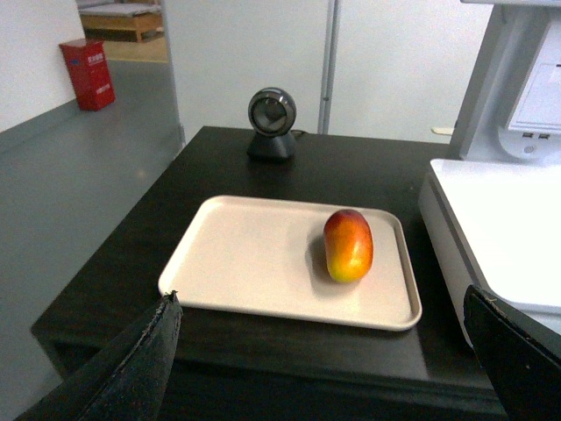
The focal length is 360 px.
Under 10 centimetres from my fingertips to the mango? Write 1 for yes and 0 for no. 0
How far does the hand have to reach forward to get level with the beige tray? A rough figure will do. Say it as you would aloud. thirty centimetres
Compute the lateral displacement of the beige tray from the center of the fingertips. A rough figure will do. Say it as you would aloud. left six centimetres
